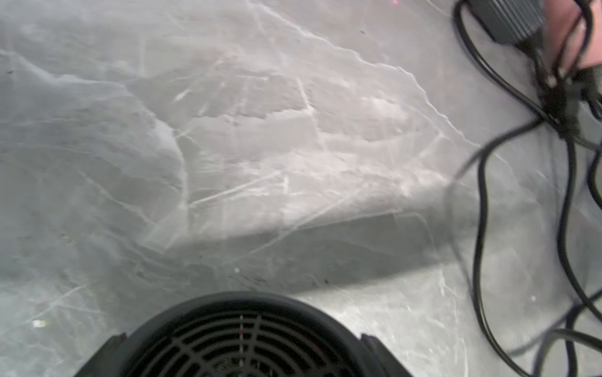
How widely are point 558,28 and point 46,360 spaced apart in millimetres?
444

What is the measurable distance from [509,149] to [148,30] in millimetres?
306

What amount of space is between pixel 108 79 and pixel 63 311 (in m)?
0.123

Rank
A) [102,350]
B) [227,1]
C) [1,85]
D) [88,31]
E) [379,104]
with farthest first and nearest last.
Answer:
[379,104] → [227,1] → [88,31] → [1,85] → [102,350]

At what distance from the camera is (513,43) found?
302mm

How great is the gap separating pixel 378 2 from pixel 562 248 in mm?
255

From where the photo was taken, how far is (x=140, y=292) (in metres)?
0.158

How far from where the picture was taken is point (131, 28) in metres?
0.168

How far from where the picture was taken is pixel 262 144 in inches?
7.80

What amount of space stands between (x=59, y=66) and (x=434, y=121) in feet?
0.878

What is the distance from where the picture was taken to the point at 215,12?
7.58 inches

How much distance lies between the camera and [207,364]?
74 millimetres

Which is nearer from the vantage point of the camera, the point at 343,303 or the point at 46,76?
the point at 46,76

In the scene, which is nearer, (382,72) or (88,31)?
(88,31)

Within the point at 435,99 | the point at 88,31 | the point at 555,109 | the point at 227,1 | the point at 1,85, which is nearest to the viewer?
the point at 1,85

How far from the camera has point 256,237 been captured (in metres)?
0.191

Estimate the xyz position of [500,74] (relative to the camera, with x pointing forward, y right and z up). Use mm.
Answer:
(305, 175, 97)

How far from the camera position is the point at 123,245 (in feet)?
0.511

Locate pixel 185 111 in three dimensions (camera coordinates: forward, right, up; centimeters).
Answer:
(17.8, -7.3, 4.5)

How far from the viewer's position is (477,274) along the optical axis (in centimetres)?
26.5

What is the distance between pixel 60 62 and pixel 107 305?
13.0 cm

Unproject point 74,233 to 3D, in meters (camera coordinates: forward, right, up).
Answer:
(0.146, -0.122, -0.023)
